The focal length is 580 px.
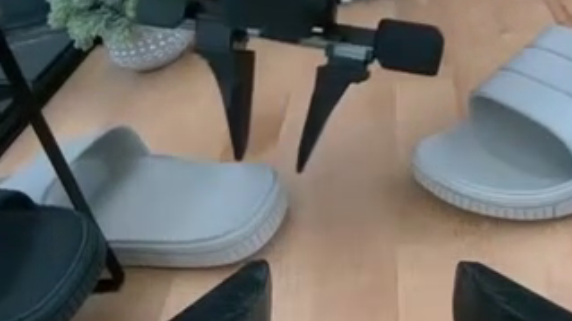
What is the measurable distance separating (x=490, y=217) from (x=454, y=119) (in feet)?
0.374

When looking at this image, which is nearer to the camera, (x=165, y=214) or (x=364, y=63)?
(x=364, y=63)

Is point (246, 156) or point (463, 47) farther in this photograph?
point (463, 47)

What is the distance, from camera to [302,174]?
1.388 ft

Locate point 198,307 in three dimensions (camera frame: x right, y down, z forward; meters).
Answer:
(-0.012, 0.021, 0.083)

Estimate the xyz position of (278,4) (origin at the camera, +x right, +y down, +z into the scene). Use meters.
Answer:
(-0.003, -0.080, 0.304)

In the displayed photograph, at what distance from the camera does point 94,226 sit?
0.320 m

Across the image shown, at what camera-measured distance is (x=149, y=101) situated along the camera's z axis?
601mm

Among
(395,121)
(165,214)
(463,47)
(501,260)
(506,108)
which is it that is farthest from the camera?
(463,47)

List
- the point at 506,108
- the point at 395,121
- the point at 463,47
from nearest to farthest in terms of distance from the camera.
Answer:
1. the point at 506,108
2. the point at 395,121
3. the point at 463,47

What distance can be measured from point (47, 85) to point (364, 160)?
0.438 m

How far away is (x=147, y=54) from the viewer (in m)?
0.637

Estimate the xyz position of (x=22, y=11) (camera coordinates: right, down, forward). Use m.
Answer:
(-1.448, -0.814, 3.301)

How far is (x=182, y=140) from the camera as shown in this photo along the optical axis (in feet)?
1.690

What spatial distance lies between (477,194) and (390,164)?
9.3 centimetres

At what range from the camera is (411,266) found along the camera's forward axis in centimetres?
32.3

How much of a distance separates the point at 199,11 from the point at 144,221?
0.138 metres

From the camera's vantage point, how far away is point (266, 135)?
1.585ft

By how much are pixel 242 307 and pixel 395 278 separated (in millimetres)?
250

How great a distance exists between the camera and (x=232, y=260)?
355 mm

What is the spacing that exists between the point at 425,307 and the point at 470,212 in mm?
77

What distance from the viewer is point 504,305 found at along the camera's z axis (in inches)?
3.29

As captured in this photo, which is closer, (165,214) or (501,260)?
(501,260)
